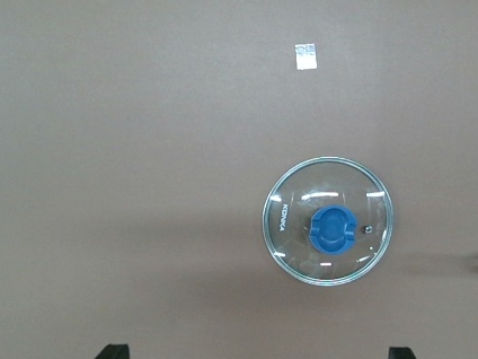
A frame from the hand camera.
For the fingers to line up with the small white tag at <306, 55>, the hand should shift 31 mm right.
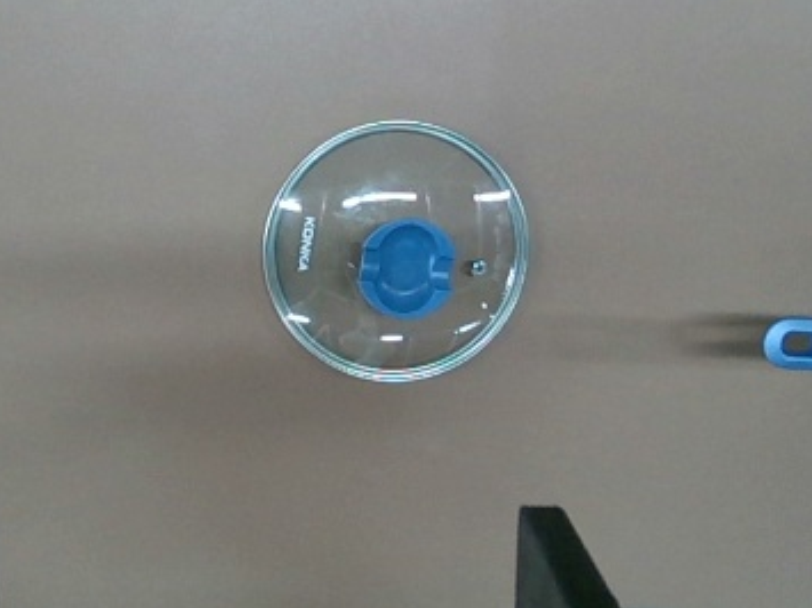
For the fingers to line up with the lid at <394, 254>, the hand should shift 57 mm right.
